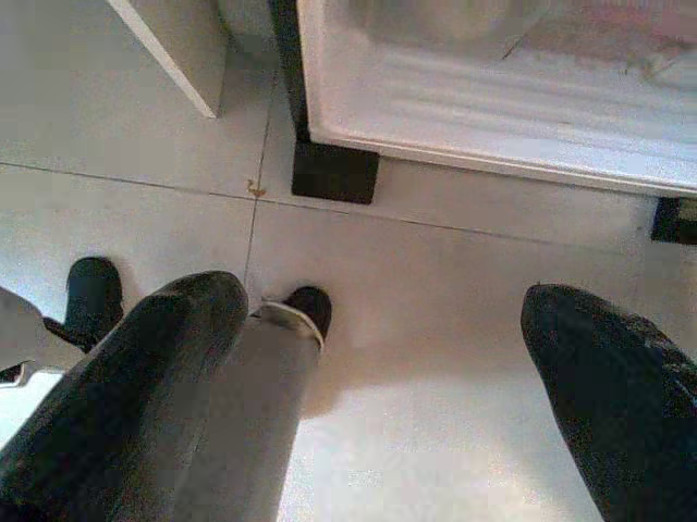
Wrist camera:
<question>How far back from pixel (x=640, y=454) is pixel (x=57, y=168) along the optical axis?</question>
<answer>54.2 cm</answer>
<question>is the camera less than 30 cm away from pixel (x=358, y=419)</question>
<answer>nope</answer>
<question>How far would I have to move to get from pixel (x=358, y=419) to pixel (x=57, y=168) in a straight line?</question>
<answer>54.6 cm</answer>
<question>How far does pixel (x=477, y=280) lie from the point of view of this shot?</question>
<answer>64.2 cm</answer>
